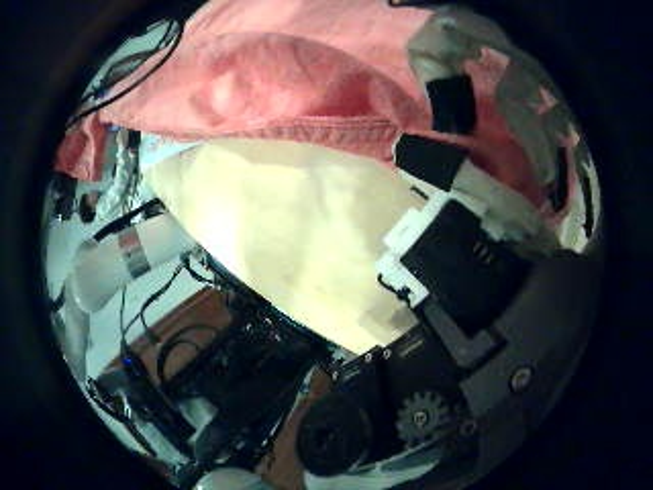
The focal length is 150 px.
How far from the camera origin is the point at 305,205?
0.092 metres

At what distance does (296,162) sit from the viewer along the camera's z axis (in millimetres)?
83

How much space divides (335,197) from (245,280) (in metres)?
0.141

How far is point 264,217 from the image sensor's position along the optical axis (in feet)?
0.362

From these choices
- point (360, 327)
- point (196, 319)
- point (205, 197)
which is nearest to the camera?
point (360, 327)

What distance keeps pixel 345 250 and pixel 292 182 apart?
2.06 inches

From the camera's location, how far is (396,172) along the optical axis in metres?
0.064

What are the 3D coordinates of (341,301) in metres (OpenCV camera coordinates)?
(0.015, 0.046, 0.111)

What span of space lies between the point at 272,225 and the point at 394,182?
0.279 feet

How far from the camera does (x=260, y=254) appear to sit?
130mm

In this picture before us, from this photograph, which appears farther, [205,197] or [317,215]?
[205,197]

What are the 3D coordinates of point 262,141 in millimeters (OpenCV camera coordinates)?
(-39, -65, 86)

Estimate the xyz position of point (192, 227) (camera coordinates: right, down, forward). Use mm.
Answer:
(-187, -19, 181)

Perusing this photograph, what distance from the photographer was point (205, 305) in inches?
47.28

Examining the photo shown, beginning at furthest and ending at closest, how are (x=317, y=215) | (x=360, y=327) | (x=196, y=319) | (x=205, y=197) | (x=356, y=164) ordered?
(x=196, y=319) → (x=205, y=197) → (x=360, y=327) → (x=317, y=215) → (x=356, y=164)

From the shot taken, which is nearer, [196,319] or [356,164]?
[356,164]

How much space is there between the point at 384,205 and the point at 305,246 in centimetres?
5.8

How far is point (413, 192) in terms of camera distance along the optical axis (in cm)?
6.5

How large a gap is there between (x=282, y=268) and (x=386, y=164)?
10.5 cm

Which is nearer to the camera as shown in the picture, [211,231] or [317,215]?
[317,215]

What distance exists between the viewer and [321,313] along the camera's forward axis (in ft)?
0.418

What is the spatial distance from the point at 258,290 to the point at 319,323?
7.5 centimetres

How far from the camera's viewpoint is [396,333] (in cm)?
10.2
